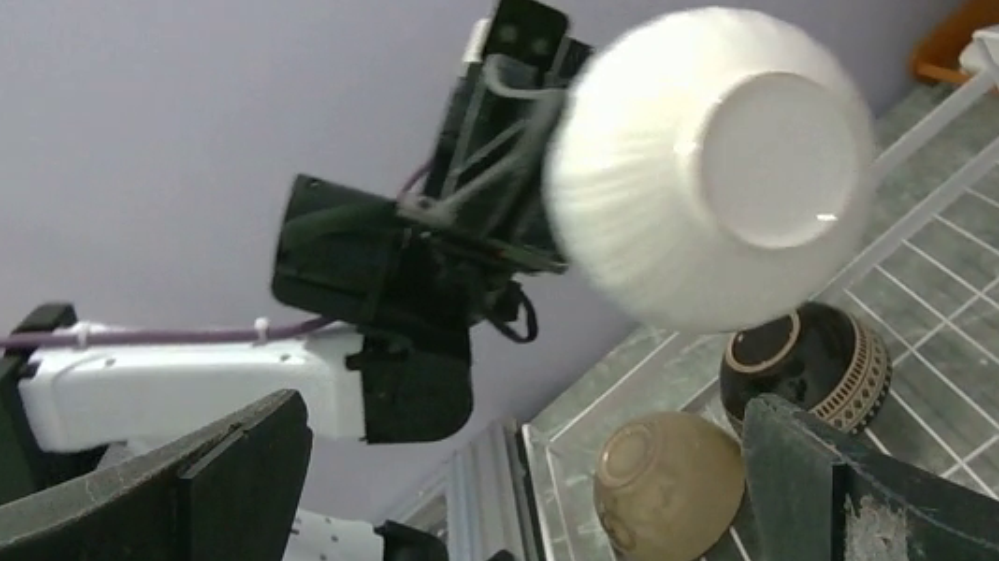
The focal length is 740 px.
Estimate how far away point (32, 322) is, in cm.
41.7
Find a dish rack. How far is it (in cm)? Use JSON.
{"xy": [998, 285], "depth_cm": 49.5}
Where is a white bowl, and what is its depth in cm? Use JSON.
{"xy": [711, 189], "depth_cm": 21.9}
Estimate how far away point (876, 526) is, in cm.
9.4
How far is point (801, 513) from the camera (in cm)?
12.0
